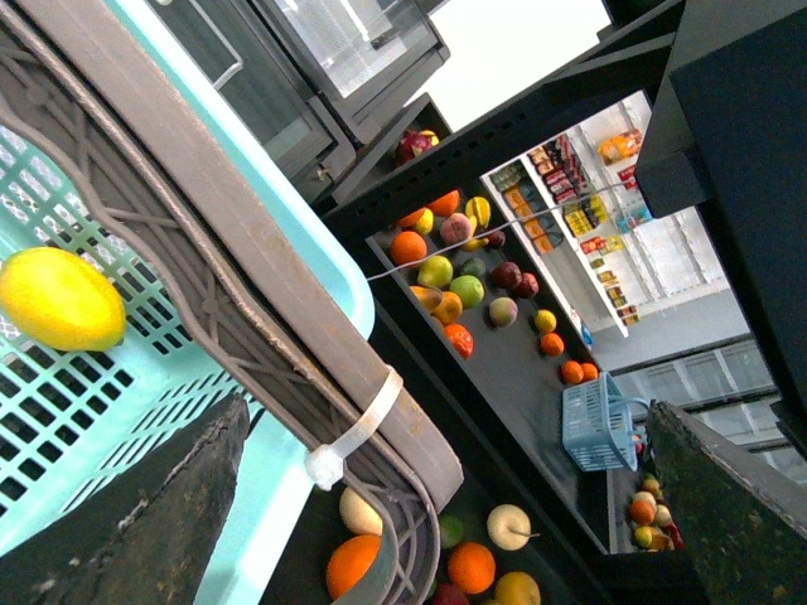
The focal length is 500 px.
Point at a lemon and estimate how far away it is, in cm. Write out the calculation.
Position in the image: (58, 299)
Edge pixels: (63, 250), (63, 352)
Size in pixels = 352 − 250 = 102 px
Actual size ≈ 6.7 cm
Distance from the camera = focal length × actual size / size in pixels = 500 × 6.7 / 102 = 32.8 cm
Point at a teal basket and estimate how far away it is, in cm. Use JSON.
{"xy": [338, 275], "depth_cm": 32.6}
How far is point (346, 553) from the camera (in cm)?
63.8
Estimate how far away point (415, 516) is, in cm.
13.3
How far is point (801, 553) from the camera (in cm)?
6.6
